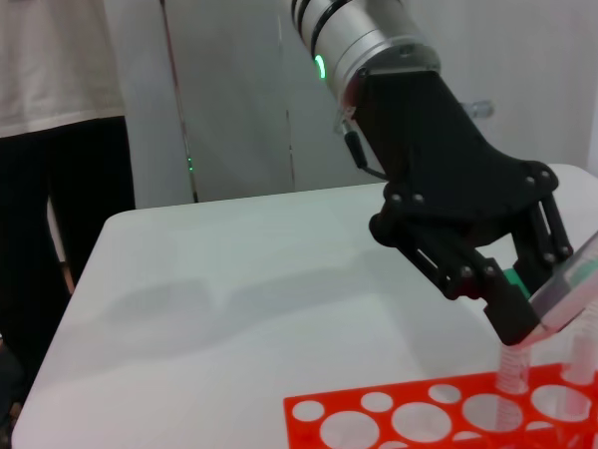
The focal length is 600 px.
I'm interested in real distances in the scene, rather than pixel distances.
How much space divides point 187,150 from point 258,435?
4.942 feet

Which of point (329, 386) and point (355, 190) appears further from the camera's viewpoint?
point (355, 190)

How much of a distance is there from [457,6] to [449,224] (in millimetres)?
1127

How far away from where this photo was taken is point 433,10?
1.38m

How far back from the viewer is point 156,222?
2.357 ft

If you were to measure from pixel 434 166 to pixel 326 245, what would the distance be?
0.37 m

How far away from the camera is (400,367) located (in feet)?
1.47

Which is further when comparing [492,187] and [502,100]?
[502,100]

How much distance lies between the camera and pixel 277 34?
1.71 m

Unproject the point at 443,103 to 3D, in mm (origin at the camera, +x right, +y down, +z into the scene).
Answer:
(72, -60, 301)

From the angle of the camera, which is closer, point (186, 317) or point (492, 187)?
point (492, 187)

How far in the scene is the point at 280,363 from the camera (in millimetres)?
461

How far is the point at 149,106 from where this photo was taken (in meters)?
1.75

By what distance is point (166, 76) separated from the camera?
173.2 cm

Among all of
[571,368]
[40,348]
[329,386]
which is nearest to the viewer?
[571,368]

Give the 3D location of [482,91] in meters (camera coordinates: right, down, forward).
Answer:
(0.363, -0.263, 1.197)

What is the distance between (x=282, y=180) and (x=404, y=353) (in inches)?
56.81

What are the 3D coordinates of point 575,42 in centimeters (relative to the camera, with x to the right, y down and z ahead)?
(41.1, -27.1, 90.4)

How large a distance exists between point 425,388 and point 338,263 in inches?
10.73

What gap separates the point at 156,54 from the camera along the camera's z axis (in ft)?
5.60

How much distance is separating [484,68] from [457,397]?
0.98m

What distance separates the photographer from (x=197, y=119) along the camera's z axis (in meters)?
1.79

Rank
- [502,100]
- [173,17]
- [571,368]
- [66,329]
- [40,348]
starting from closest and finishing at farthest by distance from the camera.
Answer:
[571,368]
[66,329]
[502,100]
[40,348]
[173,17]
